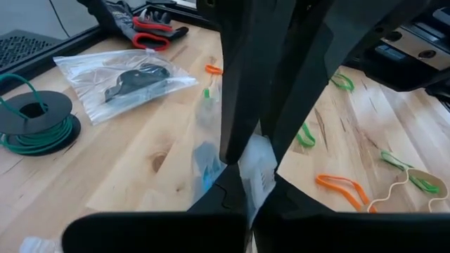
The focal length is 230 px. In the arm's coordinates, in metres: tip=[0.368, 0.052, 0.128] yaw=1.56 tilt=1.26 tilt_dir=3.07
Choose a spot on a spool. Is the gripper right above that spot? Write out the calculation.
Spool: pixel (17, 126)
Spot straight below the gripper: (247, 168)
Offset right in the image ≈ -0.199 m
Offset up in the image ≈ 0.099 m
Image right, in the arm's axes = (cos(yaw), sin(yaw)) = (cos(1.56), sin(1.56)) = (0.011, 1.000)
Image up, in the arm's axes = (-sin(yaw), cos(yaw)) = (-1.000, 0.011)
Move = offset right · image right + offset up · image up = -0.199 · (0.011, 1.000) + 0.099 · (-1.000, 0.011) = (-0.101, -0.198) m
Target = tip + move = (0.368, 0.052) + (-0.101, -0.198) = (0.267, -0.146) m
Length of the move = √((-0.101)² + (-0.198)²) = 0.222 m
Lined up (within 0.02 m)? 0.222 ≥ 0.02, so no
